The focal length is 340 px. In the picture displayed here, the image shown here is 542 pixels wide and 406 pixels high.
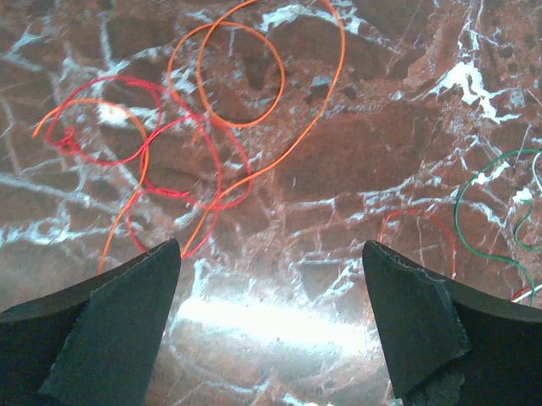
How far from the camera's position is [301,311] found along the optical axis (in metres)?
0.309

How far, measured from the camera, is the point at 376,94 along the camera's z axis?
292 mm

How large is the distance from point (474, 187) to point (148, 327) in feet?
1.044

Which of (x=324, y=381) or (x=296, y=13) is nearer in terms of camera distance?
(x=296, y=13)

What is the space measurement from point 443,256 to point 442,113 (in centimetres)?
13.5

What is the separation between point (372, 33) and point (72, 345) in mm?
305

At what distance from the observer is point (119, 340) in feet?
0.301

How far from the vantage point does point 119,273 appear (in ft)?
0.338

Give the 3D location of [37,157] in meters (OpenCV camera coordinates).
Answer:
(-0.183, -0.036, 0.260)

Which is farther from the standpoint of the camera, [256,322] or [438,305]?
[256,322]

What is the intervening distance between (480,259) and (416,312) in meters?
0.288

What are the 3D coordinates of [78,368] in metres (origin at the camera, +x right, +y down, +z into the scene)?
(-0.042, 0.036, 0.073)

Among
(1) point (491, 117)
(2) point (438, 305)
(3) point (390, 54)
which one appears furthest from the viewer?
(1) point (491, 117)

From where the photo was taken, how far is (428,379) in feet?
0.290

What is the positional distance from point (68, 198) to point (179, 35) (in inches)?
6.20

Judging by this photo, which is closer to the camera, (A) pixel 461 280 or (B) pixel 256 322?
(B) pixel 256 322

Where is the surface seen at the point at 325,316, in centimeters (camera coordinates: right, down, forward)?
(5.1, 10.6, 31.3)

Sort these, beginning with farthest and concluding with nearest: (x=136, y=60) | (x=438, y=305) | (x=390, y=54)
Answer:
(x=390, y=54), (x=136, y=60), (x=438, y=305)

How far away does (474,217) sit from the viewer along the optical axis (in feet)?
1.054

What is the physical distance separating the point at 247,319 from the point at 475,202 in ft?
0.800

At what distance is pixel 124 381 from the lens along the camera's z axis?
94mm

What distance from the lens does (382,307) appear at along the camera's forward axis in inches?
4.89

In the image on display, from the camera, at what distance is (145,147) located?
27.0cm
